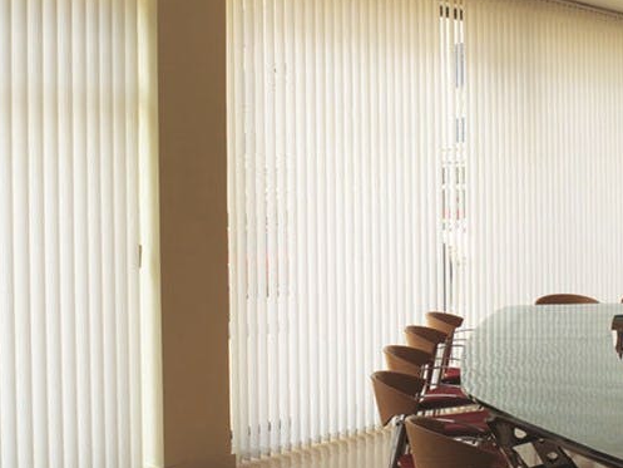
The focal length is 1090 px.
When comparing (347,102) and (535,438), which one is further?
(347,102)

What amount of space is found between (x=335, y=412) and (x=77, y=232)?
2.26 m

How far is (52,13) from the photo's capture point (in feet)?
18.8

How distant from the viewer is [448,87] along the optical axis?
8.13m

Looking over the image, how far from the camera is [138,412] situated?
612 centimetres

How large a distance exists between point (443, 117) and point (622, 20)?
304 centimetres

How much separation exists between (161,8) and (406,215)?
2.51 metres

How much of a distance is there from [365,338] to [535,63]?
3.08 metres

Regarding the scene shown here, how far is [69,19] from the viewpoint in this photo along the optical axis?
579cm

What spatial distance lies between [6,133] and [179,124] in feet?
3.32

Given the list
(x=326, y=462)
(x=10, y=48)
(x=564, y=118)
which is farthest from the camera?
(x=564, y=118)

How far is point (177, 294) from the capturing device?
6.14m

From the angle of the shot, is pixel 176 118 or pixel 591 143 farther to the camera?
pixel 591 143

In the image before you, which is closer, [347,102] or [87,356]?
[87,356]

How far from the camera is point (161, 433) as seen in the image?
20.0ft

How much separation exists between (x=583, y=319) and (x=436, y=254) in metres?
1.73

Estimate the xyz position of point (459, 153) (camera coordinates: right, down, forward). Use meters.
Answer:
(1.12, -0.61, 8.23)

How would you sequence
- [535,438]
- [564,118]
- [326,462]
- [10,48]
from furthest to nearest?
1. [564,118]
2. [326,462]
3. [10,48]
4. [535,438]

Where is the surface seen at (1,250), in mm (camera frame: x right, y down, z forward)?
(-1561, 82, 5530)

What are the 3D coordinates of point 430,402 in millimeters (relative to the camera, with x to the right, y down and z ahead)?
(632, 891, 5774)

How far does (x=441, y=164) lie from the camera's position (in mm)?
8028

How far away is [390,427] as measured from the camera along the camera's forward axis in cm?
759

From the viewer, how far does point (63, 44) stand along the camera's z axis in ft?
19.0
